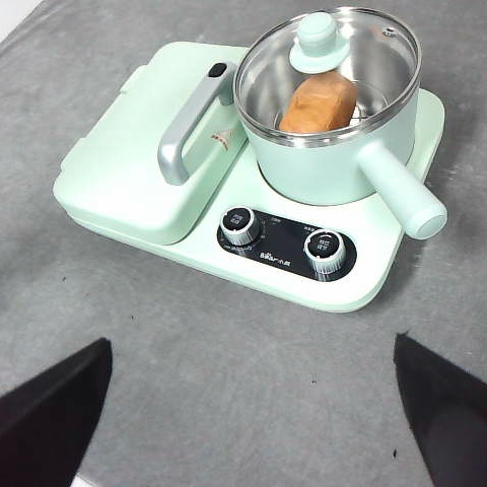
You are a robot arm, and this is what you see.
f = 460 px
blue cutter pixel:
Not in the image.
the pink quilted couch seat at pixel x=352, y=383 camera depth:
Can't see any pink quilted couch seat.
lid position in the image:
x=325, y=52
